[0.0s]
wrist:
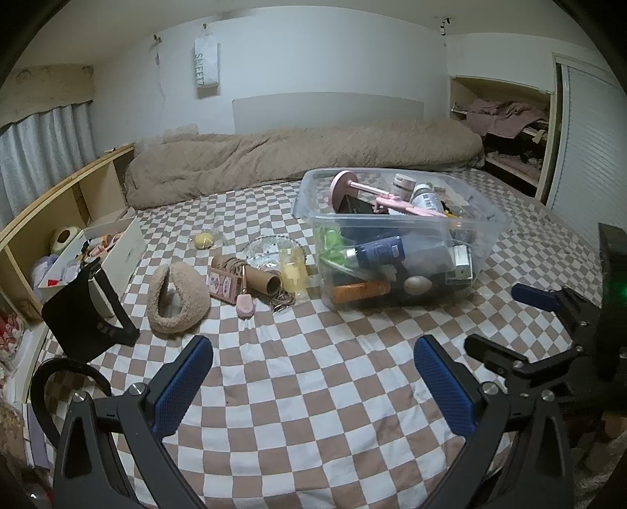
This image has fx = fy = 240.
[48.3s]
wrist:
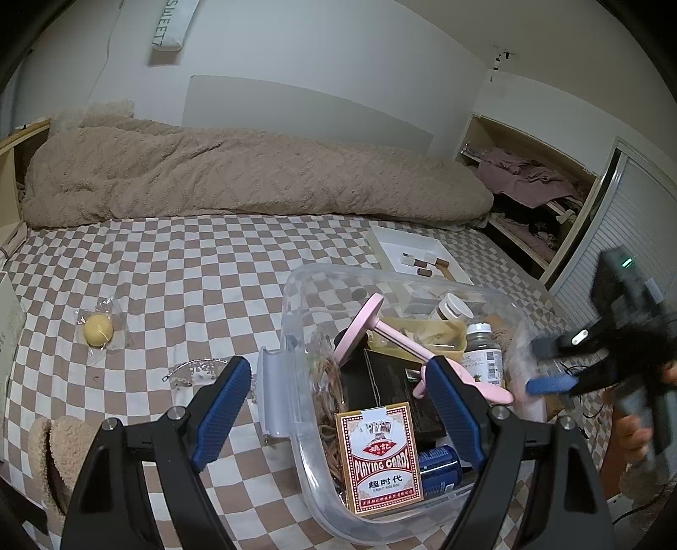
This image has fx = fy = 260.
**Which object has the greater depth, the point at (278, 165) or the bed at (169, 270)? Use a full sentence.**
Out of the point at (278, 165) and the bed at (169, 270), the one further from the camera is the point at (278, 165).

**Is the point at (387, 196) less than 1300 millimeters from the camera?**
Yes.

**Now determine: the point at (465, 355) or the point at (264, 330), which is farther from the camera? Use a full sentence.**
As for the point at (465, 355) and the point at (264, 330), the farther away is the point at (264, 330).

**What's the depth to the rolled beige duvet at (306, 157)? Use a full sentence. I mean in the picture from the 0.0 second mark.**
The rolled beige duvet at (306, 157) has a depth from the camera of 852 millimeters.

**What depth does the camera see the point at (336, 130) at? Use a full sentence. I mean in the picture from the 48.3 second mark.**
The camera depth at the point at (336, 130) is 764 millimeters.

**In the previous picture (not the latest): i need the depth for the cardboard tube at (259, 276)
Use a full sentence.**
The cardboard tube at (259, 276) has a depth from the camera of 367 millimeters.

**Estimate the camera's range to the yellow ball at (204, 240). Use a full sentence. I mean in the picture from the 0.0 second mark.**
The estimated depth of the yellow ball at (204, 240) from the camera is 507 millimeters.

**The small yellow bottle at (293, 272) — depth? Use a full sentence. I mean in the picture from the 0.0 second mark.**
The distance between the lens and the small yellow bottle at (293, 272) is 390 millimeters.

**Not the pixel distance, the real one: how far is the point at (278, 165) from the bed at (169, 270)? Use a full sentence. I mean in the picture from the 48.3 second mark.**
Going straight from the point at (278, 165) to the bed at (169, 270) covers 409 millimeters.

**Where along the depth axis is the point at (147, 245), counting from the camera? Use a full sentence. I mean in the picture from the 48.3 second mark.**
The range from the camera to the point at (147, 245) is 444 millimeters.

